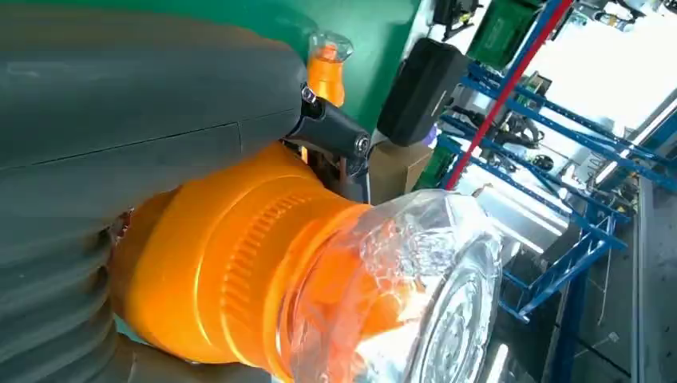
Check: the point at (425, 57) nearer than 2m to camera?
yes

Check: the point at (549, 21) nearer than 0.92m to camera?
no

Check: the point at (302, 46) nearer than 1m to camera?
yes

